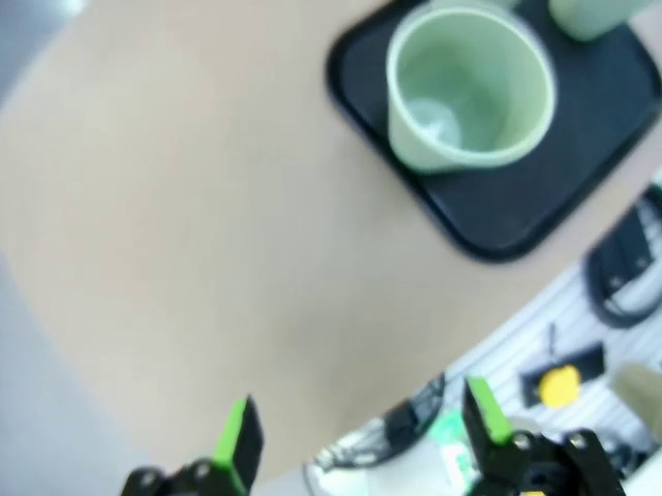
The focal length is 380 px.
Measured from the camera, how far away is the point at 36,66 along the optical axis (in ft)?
1.080

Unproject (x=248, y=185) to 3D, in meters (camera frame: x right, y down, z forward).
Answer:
(-0.075, -0.062, 0.333)

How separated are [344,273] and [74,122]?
342mm

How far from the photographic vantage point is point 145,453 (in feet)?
1.307

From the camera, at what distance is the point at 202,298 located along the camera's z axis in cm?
35.3

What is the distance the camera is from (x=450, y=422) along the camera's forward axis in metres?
0.487

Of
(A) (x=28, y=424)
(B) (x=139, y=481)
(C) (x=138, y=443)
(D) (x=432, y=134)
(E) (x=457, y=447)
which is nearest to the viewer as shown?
(B) (x=139, y=481)

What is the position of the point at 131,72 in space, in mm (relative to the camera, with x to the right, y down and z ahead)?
(-209, -190, 323)

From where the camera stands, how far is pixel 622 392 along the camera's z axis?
0.424 metres

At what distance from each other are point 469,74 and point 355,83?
0.367 feet

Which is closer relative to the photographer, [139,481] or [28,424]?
[139,481]

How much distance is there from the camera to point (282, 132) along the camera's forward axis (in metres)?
0.323

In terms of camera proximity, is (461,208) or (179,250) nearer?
(461,208)

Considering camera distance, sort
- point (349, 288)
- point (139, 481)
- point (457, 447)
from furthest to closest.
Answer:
point (457, 447)
point (349, 288)
point (139, 481)

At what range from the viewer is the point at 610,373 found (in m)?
0.475

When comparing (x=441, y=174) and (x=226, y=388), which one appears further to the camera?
(x=226, y=388)

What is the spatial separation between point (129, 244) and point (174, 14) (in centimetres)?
24.5

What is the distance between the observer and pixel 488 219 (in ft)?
1.040

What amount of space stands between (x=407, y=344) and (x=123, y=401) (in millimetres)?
339

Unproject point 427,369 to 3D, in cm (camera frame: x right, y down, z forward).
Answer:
(9.2, 11.1, 34.4)

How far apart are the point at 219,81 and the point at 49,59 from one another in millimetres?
259

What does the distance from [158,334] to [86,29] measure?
368mm

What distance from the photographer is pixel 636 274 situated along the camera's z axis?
439mm
